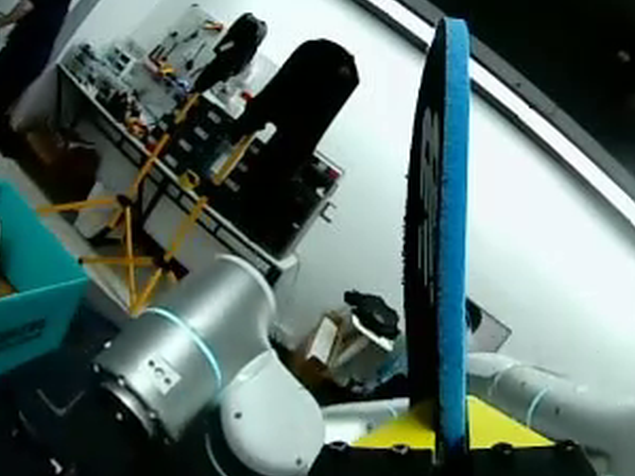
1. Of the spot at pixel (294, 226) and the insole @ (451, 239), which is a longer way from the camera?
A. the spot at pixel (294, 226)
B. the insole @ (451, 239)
A.
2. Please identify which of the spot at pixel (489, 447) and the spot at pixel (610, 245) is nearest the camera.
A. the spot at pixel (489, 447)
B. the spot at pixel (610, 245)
A.
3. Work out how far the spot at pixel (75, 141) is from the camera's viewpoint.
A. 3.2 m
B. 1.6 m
A.
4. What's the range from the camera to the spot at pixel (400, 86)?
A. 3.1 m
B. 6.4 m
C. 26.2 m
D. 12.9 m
A.
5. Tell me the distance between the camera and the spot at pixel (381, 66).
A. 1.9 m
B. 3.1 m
B.
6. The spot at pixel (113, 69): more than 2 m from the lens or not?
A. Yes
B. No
A.
